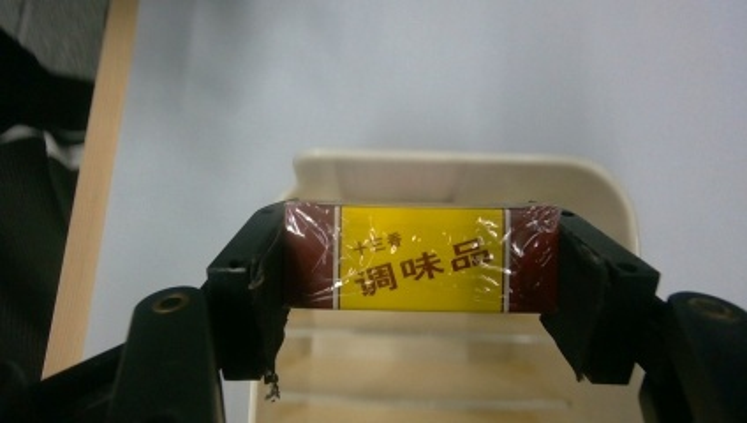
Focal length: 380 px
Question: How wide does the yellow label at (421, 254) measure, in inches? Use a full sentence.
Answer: The yellow label at (421, 254) has a width of 0.7 in.

